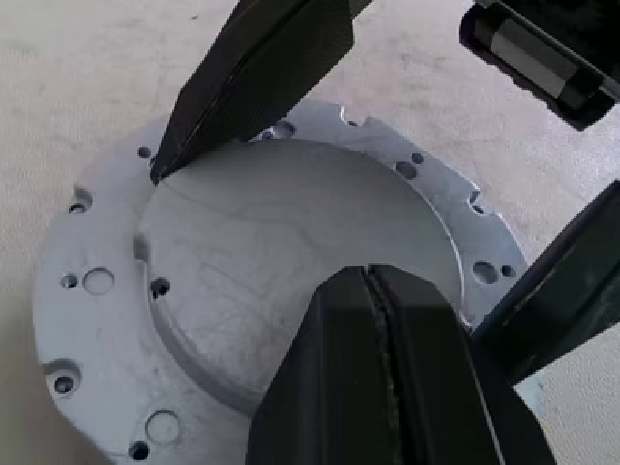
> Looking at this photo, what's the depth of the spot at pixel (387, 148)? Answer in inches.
5.7
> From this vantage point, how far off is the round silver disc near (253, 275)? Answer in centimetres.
11.0
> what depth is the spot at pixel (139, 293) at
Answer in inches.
4.3
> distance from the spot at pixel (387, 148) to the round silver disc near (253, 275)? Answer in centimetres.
5.2
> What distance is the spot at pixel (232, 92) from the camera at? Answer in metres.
0.118
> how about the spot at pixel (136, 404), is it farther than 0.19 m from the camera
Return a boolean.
False
